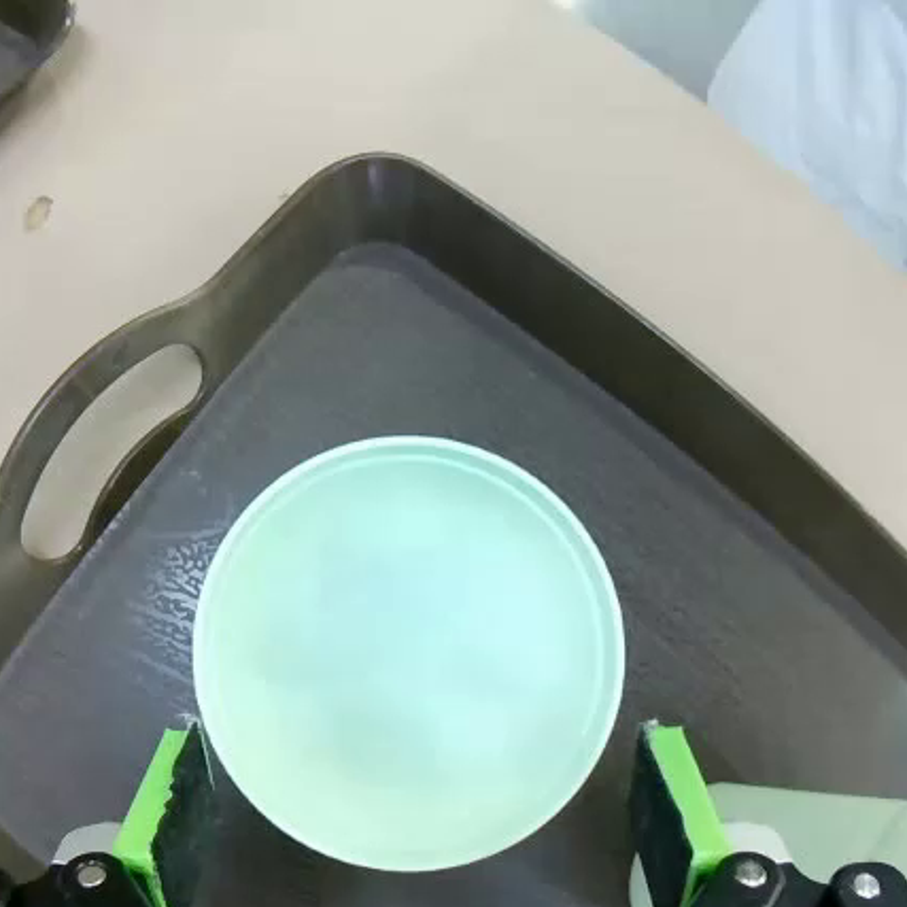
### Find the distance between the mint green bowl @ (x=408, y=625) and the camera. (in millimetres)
The depth is 218 millimetres.

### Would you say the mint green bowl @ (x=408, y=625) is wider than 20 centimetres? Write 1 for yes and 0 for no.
0

